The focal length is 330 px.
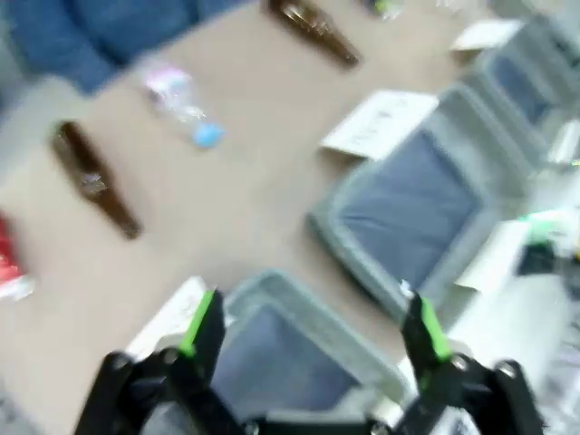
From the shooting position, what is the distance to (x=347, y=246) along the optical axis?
0.346m

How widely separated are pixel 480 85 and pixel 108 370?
1.796ft

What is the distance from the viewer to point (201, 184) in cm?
36.0

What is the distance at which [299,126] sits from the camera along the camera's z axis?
39.9cm

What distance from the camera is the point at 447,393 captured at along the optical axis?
76 millimetres

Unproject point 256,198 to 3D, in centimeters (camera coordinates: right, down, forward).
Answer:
(-4.7, -4.2, 37.4)

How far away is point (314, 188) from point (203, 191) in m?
0.131

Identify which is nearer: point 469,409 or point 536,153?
point 469,409

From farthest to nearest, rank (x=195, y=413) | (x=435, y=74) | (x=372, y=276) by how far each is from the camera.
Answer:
1. (x=435, y=74)
2. (x=372, y=276)
3. (x=195, y=413)

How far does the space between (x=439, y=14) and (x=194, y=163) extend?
1.813 feet

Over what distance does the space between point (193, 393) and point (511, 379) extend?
93mm

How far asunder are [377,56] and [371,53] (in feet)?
0.037

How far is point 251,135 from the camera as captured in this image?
38.2 centimetres

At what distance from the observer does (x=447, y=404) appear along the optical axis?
73mm

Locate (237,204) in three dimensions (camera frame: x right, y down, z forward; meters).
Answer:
(-0.067, -0.034, 0.368)

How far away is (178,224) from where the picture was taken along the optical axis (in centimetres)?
34.9

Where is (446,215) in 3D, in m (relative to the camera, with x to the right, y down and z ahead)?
(0.208, -0.026, 0.423)

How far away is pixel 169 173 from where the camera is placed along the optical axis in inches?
13.91

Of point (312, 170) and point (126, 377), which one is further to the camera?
point (312, 170)

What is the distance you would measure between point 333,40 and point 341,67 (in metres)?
0.043

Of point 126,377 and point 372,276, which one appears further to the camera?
point 372,276

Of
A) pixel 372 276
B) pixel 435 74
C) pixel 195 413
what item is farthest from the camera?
pixel 435 74

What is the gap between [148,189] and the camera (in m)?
0.346
